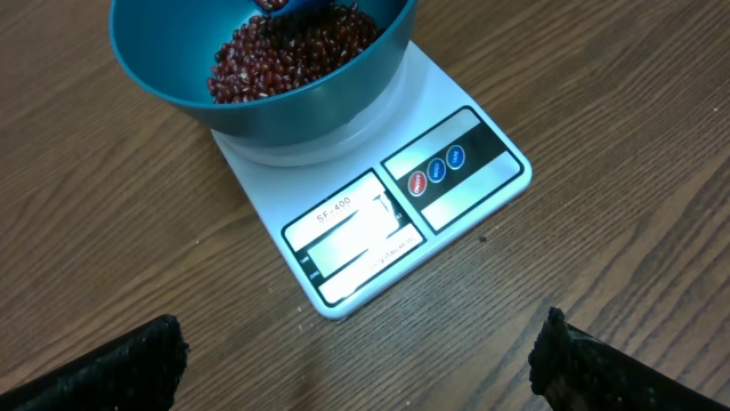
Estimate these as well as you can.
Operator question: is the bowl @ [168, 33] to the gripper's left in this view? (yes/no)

Yes.

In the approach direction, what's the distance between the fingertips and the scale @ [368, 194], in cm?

13.3 centimetres.

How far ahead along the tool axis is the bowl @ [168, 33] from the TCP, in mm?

178 millimetres.

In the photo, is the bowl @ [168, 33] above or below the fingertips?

Above.

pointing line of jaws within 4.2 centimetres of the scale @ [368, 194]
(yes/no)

Yes.

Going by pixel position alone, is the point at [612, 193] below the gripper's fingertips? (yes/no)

No.

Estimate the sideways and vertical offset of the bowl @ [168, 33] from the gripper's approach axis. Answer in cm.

12.1 centimetres left and 6.8 centimetres up.

